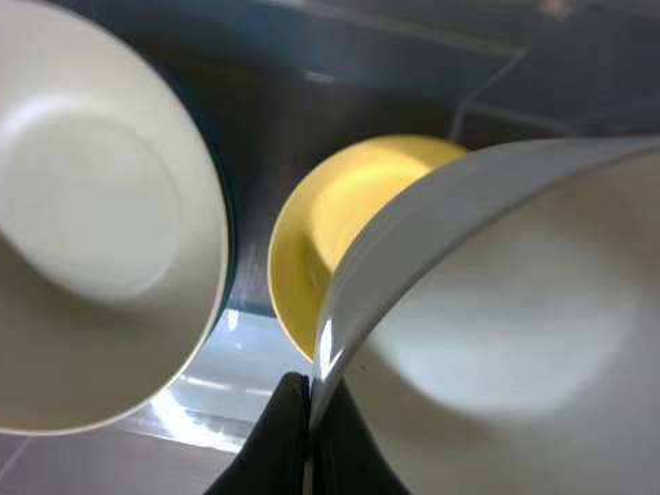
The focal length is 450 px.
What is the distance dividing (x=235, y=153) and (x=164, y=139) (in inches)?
1.54

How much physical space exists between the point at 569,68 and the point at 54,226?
302 mm

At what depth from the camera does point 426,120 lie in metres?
0.25

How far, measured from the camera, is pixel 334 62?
0.24 m

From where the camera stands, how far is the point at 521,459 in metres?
0.15

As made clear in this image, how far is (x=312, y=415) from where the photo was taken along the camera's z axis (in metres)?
0.07

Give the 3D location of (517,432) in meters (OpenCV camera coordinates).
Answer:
(0.062, 0.061, 0.150)

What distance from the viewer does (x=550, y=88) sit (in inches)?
9.87

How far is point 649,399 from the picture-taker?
14.0 cm

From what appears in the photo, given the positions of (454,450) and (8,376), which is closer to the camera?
(454,450)

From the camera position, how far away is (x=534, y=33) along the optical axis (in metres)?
0.24

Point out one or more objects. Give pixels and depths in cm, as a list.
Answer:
- white bowl [519, 316]: 14.5 cm

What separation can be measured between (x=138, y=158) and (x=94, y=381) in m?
0.12

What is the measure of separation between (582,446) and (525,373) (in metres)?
0.03

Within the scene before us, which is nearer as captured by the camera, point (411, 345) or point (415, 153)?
point (411, 345)

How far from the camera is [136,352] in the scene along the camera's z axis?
0.735 ft

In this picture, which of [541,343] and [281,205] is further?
[281,205]

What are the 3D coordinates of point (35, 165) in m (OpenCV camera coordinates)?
(-0.166, -0.046, 0.241)
